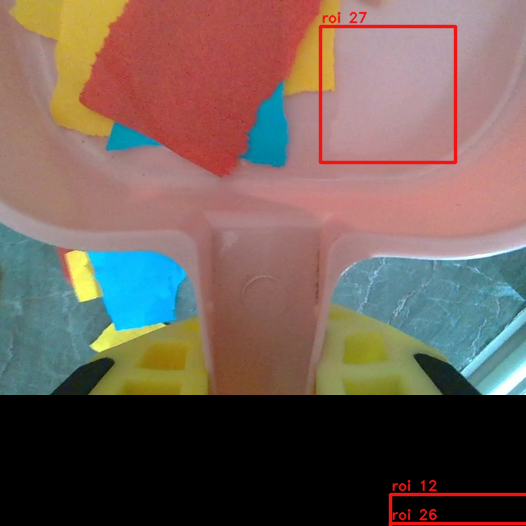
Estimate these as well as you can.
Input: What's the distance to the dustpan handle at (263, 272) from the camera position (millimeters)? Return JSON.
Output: {"value_mm": 63}
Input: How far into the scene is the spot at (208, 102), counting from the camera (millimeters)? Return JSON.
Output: {"value_mm": 80}
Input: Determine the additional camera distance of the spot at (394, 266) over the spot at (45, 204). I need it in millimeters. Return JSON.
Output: {"value_mm": 135}
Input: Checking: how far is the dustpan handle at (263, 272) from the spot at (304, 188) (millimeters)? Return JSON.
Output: {"value_mm": 27}
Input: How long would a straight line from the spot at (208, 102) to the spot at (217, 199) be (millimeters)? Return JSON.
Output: {"value_mm": 25}
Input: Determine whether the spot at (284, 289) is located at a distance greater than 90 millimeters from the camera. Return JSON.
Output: {"value": false}
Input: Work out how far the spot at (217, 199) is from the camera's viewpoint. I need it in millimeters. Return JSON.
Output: {"value_mm": 74}
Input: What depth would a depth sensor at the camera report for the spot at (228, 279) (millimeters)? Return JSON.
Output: {"value_mm": 64}
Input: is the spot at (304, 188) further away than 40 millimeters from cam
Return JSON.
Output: {"value": true}
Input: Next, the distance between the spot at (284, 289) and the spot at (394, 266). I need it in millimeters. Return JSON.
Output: {"value_mm": 160}
